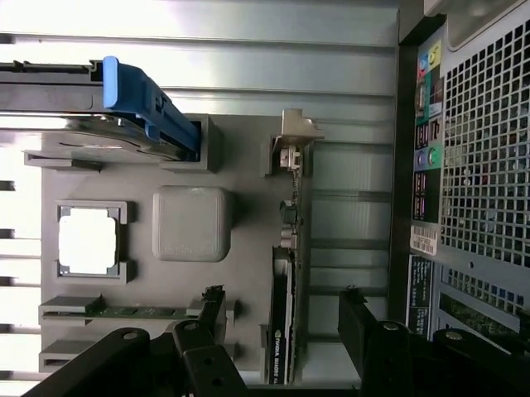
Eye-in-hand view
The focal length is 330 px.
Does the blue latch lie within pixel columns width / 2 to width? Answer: no
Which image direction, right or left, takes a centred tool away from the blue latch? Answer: right
